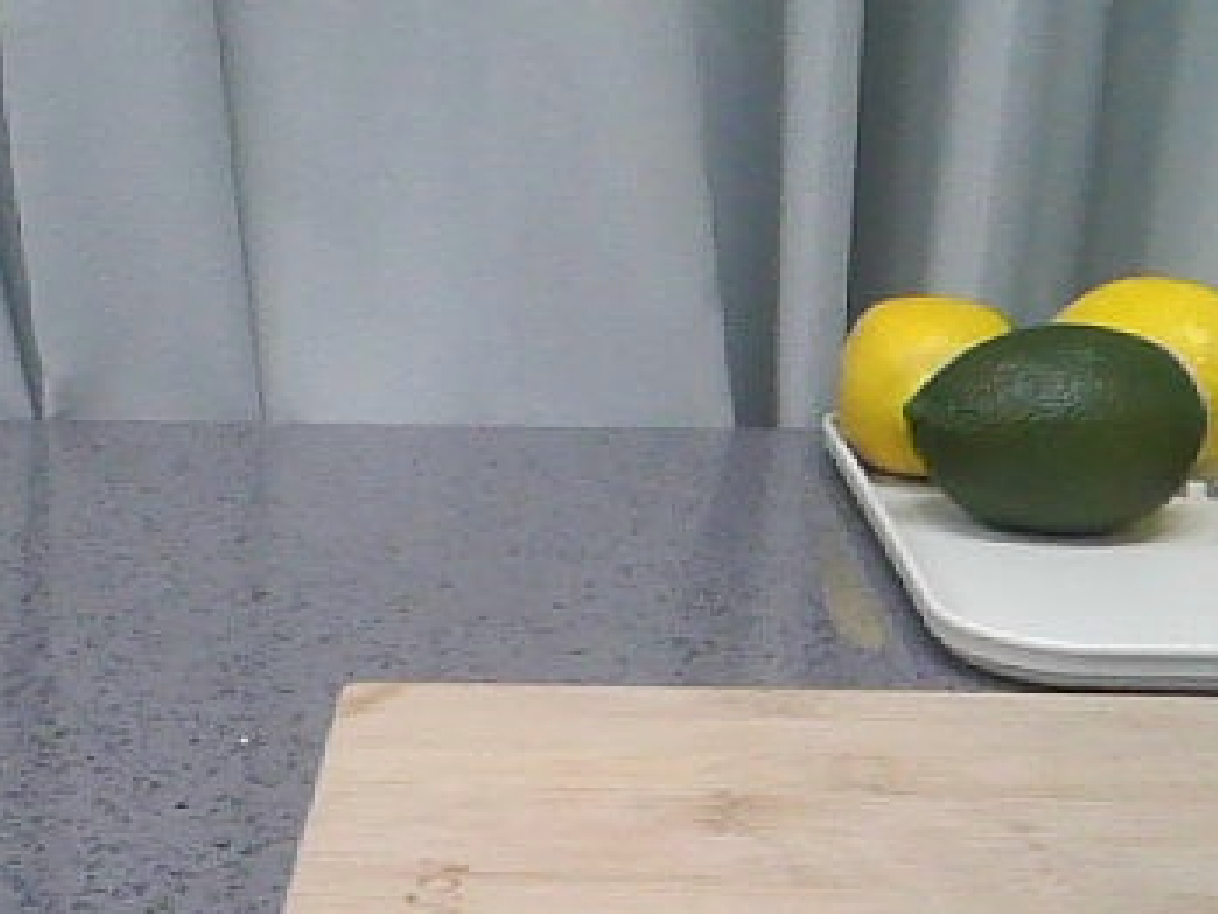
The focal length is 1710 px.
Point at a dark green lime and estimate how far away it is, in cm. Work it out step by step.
Pixel: (1055, 428)
Endpoints: (1028, 330), (1095, 533)
Apparent size = sqrt((1095 - 1028)^2 + (533 - 330)^2) = 214 px
Actual size ≈ 6.5 cm
Distance = focal length * actual size / apparent size = 1710 * 6.5 / 214 = 51.9 cm
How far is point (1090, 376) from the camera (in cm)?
51.0
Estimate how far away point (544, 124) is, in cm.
65.2
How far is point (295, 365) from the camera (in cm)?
68.5
